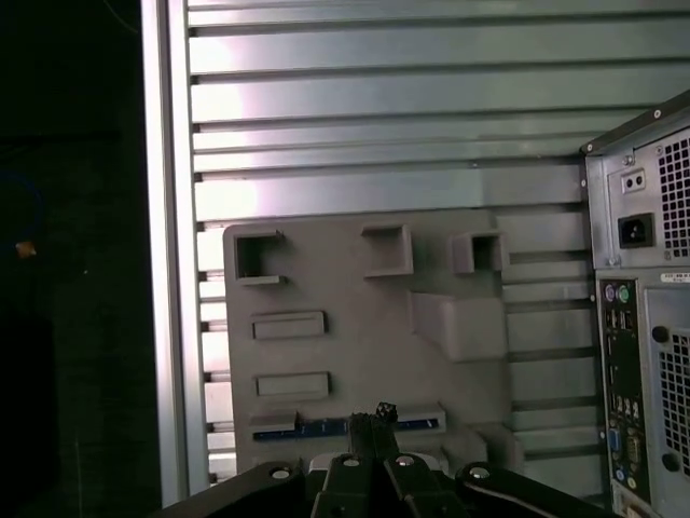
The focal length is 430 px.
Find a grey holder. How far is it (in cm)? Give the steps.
Pixel: (466, 326)
Opposite edges: (457, 299), (457, 362)
Span in the image = 362 − 299 = 63 px
Actual span ≈ 2.9 cm
Depth = focal length × actual span / span in the image = 430 × 2.9 / 63 = 19.8 cm
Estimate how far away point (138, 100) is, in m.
1.163
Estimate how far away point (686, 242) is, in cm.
26.9
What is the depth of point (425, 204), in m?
0.344
